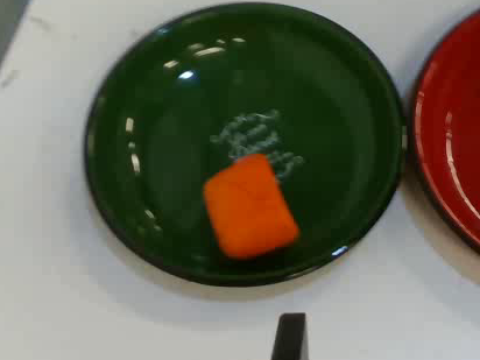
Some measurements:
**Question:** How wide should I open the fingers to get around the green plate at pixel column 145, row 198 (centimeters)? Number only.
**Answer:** 22.1

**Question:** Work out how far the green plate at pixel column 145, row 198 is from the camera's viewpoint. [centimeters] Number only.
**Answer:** 49.2

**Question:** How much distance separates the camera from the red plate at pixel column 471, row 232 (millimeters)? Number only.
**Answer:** 466

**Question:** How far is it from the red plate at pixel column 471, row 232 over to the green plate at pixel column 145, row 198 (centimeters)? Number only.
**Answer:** 22.5

